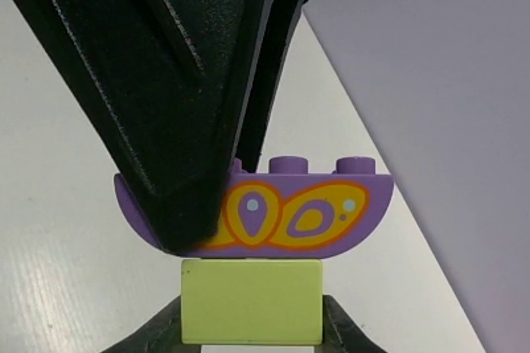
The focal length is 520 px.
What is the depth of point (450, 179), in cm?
59.8
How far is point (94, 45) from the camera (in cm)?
10.3
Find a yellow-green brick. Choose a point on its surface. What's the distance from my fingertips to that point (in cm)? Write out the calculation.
Where the fingertips would meet: at (256, 305), depth ~ 14.9 cm
Yellow-green brick: at (239, 302), depth ~ 11.9 cm
Ahead = object depth - fingertip depth = 11.9 - 14.9 = -3.0 cm
Right of the fingertips ~ -0.3 cm
Down from the fingertips ~ -0.4 cm
Distance = sqrt(ahead**2 + right**2 + down**2) = sqrt((-3.0)**2 + (-0.3)**2 + (-0.4)**2) = 3.0 cm
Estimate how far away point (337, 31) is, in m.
0.717
